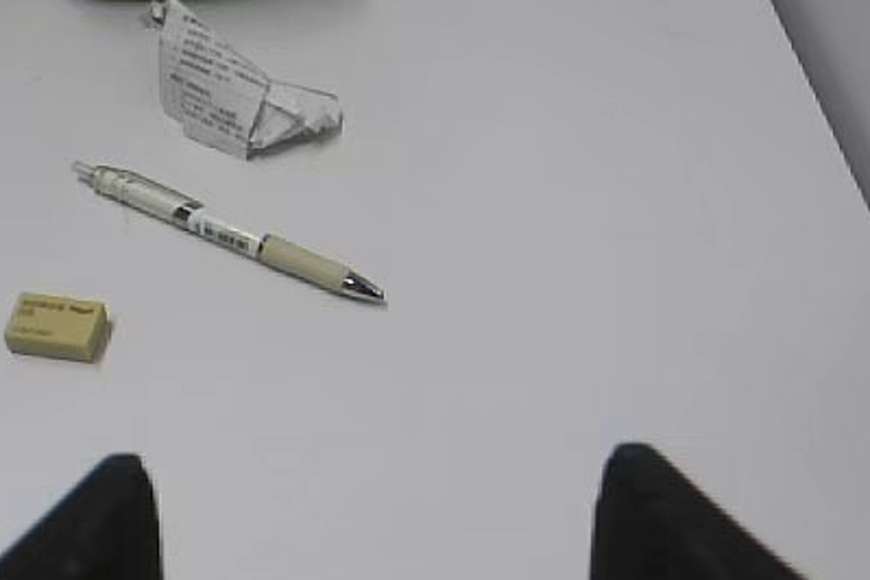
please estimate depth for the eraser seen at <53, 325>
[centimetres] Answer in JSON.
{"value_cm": 39.8}

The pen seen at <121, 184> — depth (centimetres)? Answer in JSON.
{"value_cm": 44.7}

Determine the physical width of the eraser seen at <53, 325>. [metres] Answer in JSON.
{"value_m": 0.023}

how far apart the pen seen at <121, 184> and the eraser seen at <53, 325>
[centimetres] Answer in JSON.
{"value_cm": 7.7}

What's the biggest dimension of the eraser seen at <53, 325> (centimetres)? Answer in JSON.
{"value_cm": 3.5}

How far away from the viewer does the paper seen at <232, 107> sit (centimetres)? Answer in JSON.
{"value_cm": 46.1}

